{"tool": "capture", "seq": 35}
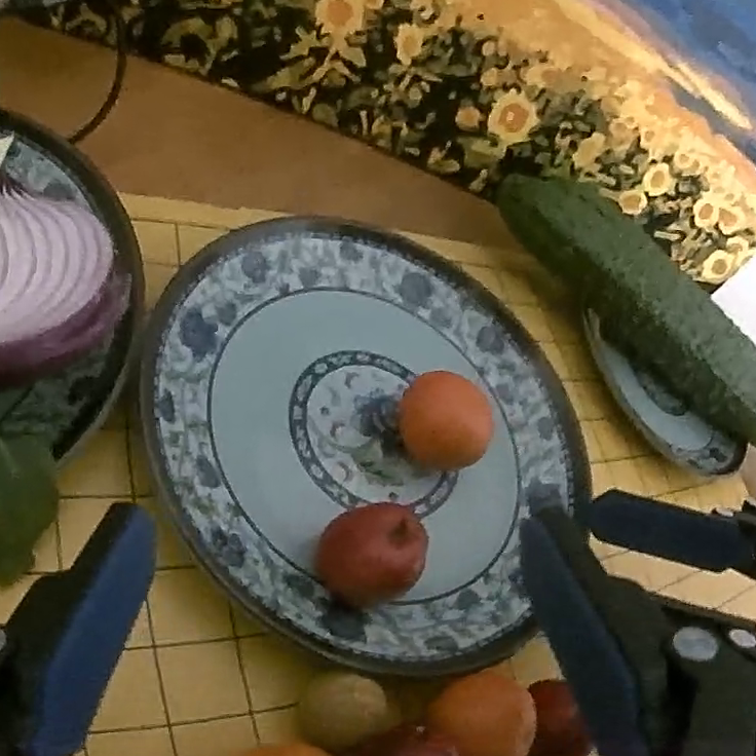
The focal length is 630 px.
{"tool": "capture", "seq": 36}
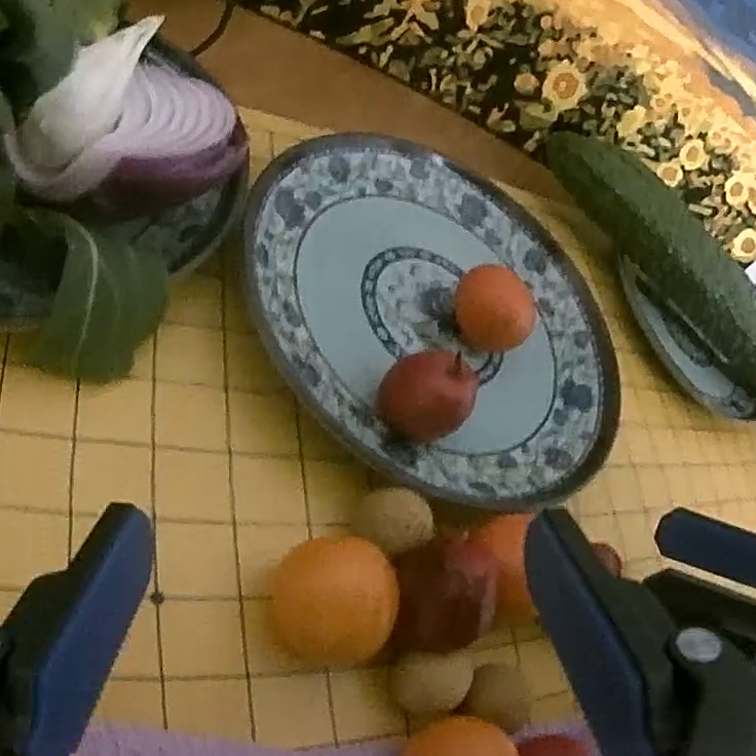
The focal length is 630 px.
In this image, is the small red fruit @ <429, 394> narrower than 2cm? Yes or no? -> no
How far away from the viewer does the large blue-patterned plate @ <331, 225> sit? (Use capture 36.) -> About 25.0cm.
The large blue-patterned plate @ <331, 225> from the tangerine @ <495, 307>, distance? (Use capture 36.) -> My estimate is 7.3cm.
